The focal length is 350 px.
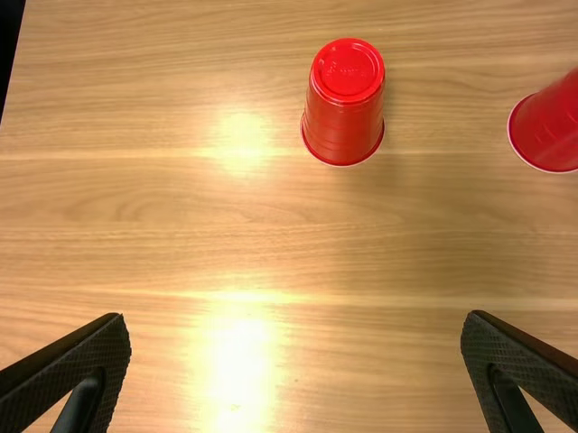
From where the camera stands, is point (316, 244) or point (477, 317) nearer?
point (477, 317)

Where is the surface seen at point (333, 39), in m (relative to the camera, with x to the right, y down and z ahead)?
(0.051, -0.214, 0.426)

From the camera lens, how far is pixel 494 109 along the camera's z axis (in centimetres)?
39.4

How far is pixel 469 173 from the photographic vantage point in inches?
15.09

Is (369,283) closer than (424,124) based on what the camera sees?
Yes

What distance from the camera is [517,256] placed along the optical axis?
1.192 ft

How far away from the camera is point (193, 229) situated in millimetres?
397

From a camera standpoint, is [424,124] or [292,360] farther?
[424,124]

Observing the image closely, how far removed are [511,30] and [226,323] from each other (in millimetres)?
468

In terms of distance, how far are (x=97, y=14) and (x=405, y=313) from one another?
53.1 cm

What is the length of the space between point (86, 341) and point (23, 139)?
485mm

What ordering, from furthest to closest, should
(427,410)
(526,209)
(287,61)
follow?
(287,61) → (526,209) → (427,410)

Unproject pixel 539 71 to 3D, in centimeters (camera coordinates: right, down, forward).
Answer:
(28.2, -16.3, 39.8)

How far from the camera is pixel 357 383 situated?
35.4 cm

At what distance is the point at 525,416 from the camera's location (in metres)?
0.064

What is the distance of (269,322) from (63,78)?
0.401 metres

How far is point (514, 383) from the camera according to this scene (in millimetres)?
65

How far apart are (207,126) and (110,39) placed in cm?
18.5

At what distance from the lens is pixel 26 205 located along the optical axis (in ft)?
1.378

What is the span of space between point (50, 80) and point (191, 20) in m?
0.198

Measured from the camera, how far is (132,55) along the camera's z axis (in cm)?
44.5

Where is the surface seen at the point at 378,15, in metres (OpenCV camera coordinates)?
(0.106, -0.243, 0.427)

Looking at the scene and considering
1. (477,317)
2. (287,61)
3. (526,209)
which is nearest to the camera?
(477,317)
